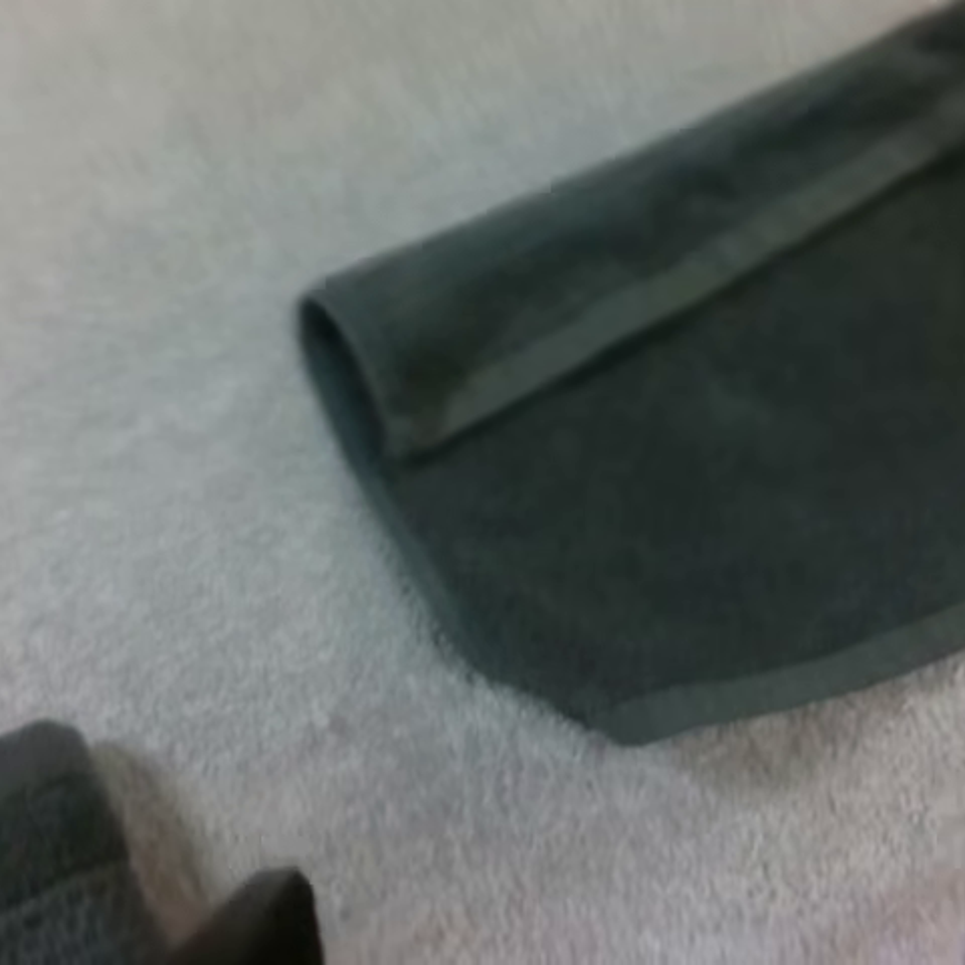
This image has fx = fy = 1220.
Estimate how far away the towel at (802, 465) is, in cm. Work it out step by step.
Real size ≈ 17.7 cm
Endpoints: (658, 141), (895, 674)
Size in the image = sqrt((895 - 658)^2 + (674 - 141)^2) = 583 px
Depth = focal length * real size / size in the image = 1220 * 17.7 / 583 = 37.0 cm
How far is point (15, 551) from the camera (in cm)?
34.4
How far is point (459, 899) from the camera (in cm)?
32.2
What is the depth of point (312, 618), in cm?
34.3
